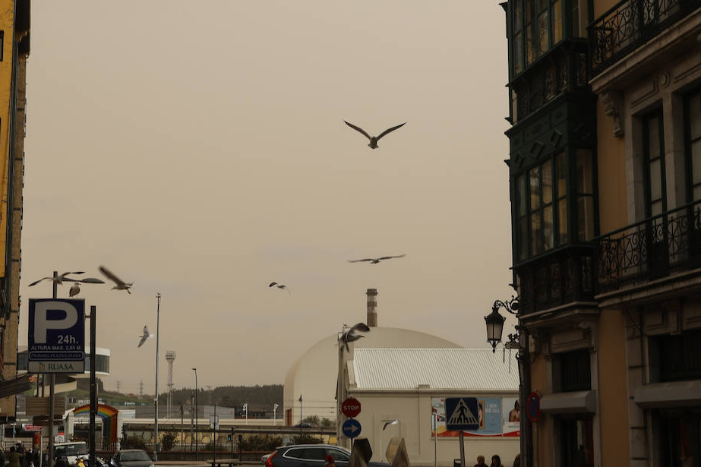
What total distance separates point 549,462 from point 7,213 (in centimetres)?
3916

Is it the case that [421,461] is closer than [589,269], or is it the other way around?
[589,269]

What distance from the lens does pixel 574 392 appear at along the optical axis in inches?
894

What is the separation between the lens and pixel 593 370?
2177 cm

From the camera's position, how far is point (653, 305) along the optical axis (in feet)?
64.0

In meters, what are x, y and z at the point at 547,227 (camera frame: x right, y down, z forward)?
(3.96, -0.12, 23.29)

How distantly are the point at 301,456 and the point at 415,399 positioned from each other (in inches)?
852

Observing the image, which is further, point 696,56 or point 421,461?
point 421,461

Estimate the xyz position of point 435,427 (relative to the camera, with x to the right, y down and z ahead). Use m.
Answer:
(3.86, 8.81, 52.24)

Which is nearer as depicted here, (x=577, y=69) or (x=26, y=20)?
(x=577, y=69)

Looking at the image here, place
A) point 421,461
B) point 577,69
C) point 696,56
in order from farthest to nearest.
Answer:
1. point 421,461
2. point 577,69
3. point 696,56

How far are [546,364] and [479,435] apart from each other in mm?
37665

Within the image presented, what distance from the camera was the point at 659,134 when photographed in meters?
20.4

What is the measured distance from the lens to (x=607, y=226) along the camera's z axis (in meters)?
21.6

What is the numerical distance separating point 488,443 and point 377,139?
39476mm

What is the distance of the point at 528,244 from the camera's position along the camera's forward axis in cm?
2415

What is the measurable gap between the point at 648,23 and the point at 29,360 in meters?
11.7

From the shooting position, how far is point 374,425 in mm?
58631

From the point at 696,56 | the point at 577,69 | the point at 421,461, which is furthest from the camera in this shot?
the point at 421,461

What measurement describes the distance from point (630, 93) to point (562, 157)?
2161 mm

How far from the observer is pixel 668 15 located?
19.4 meters

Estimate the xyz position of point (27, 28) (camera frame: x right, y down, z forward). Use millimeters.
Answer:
(-18941, -12043, 66716)

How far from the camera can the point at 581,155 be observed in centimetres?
2233
